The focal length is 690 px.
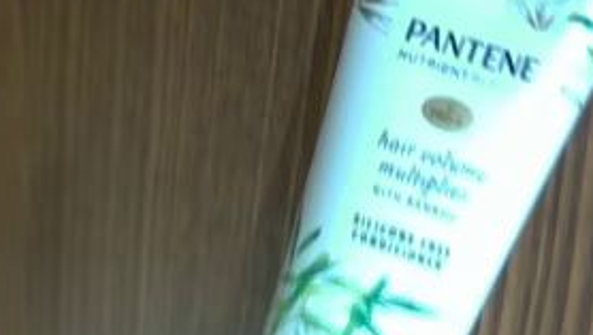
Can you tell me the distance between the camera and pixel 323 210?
6.96 inches

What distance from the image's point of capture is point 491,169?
0.169 meters

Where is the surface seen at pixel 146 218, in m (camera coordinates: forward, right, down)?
(0.222, -0.049, 0.017)

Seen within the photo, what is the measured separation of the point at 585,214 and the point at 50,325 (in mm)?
176

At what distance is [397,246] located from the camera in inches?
6.66

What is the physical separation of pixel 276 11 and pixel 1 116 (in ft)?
0.322

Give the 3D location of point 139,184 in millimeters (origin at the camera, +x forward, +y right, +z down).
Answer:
(221, -50, 6)

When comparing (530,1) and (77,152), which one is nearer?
(530,1)

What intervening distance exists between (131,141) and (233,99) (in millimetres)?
36

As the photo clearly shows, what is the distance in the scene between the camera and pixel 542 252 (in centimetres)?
19.9

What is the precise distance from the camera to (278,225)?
0.214 metres

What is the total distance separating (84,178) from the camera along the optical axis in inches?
8.82

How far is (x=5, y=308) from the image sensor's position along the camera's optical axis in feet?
0.777

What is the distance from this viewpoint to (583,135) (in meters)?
0.194

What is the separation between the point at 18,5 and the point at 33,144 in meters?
0.044

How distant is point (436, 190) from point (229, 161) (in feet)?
0.233

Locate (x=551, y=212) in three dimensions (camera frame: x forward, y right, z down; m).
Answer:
(0.198, 0.072, 0.013)

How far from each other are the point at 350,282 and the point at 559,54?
7.4 cm

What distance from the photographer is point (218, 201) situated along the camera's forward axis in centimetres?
21.6

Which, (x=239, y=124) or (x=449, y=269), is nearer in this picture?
(x=449, y=269)

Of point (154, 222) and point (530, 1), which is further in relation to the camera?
point (154, 222)
